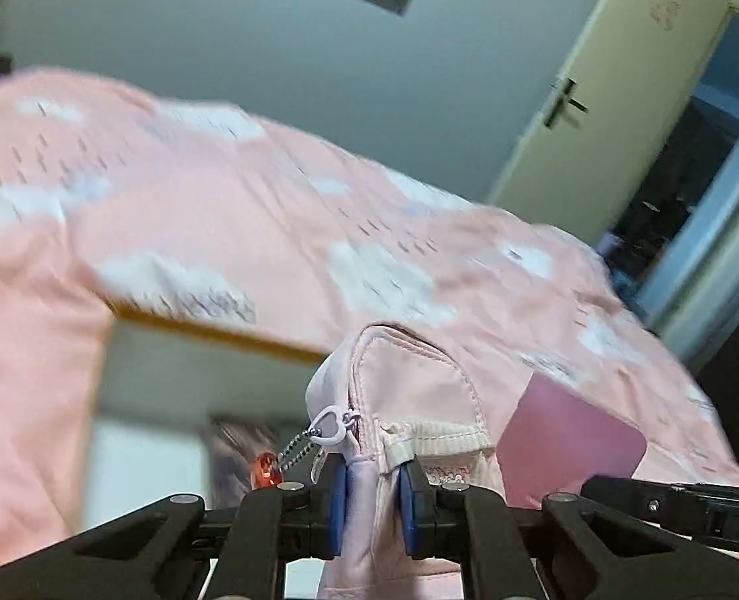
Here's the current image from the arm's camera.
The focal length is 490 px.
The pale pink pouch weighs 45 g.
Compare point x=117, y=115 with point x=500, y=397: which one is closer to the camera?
Point x=500, y=397.

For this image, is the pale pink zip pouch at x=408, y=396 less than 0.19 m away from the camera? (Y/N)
Y.

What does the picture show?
A robot gripper is at a pale pink zip pouch in front of a pink cloud-patterned bed cover, with a door in the background.

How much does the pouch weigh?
45 g

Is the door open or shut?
The door is open.

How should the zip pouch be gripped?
Gently, by its fabric sides

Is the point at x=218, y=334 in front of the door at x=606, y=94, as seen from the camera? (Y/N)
Y.

